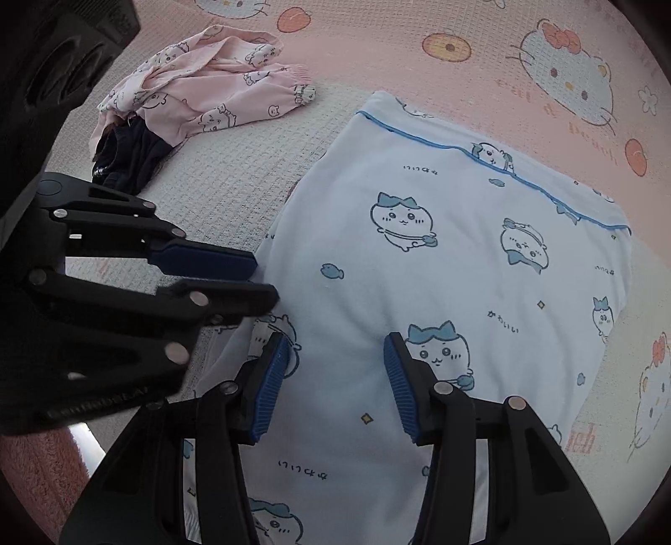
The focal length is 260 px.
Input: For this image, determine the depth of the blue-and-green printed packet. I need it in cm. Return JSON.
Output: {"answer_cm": null}
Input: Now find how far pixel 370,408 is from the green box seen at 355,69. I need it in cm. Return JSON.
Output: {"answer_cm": null}
